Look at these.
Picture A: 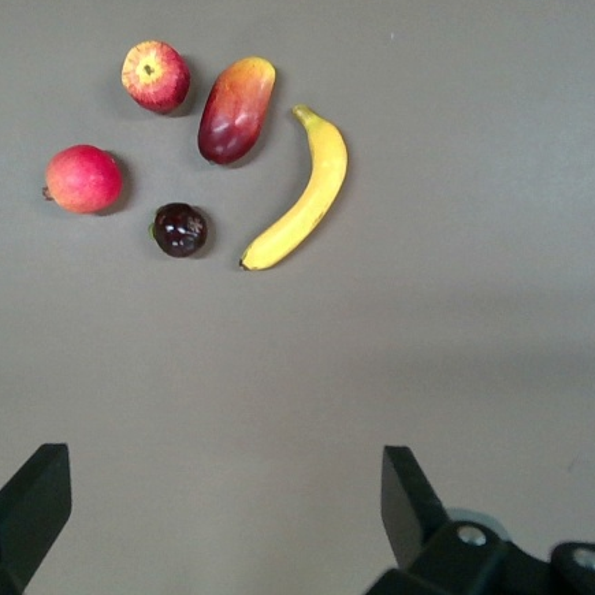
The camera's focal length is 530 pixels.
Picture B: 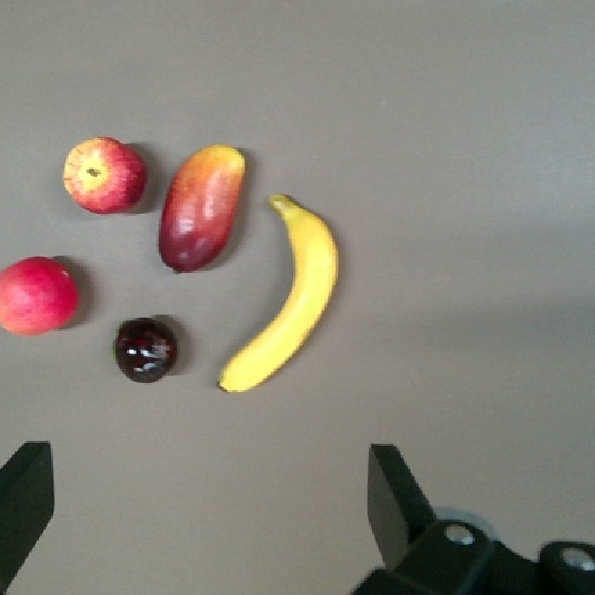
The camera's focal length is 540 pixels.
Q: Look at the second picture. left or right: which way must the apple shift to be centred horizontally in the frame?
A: right
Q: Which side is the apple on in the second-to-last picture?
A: left
